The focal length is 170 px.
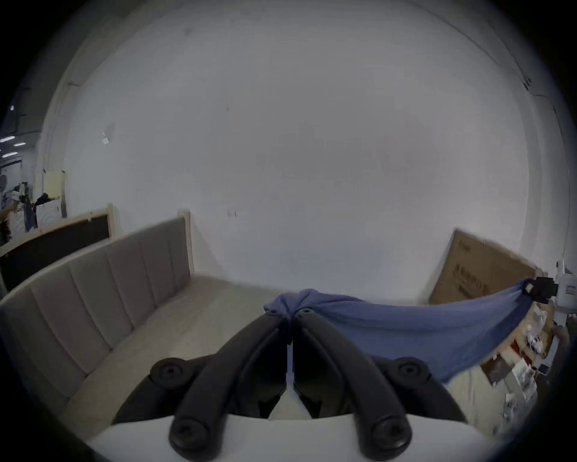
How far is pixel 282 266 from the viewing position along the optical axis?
85.0 cm

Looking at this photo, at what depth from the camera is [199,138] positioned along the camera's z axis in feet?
2.36

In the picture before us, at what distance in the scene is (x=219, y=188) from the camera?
2.555ft

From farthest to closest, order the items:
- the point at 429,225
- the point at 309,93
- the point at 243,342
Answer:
the point at 429,225, the point at 309,93, the point at 243,342

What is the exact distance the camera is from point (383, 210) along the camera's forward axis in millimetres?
722

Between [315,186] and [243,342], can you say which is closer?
[243,342]

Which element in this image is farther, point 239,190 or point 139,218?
point 139,218

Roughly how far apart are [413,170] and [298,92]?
26.00 inches

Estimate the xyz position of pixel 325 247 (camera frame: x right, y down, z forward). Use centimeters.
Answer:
(17.4, 7.6, 80.0)

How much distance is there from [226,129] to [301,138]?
1.205 feet

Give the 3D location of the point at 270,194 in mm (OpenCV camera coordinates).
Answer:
(-83, -171, 761)

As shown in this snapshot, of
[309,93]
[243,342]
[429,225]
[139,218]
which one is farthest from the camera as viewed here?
[139,218]

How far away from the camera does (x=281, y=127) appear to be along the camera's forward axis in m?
0.68

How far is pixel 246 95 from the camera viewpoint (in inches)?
25.35

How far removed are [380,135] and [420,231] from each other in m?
0.52

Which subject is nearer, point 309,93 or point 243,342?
point 243,342

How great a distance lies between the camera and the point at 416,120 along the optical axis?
57.1 cm

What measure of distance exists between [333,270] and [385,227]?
13.09 inches

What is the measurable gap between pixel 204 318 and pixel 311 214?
64.8 cm

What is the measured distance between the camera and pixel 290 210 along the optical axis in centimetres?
77.1

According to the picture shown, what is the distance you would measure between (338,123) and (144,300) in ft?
3.68

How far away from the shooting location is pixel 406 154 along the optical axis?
63.3cm

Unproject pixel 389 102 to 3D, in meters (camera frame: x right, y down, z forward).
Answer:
(0.482, -0.621, 0.573)
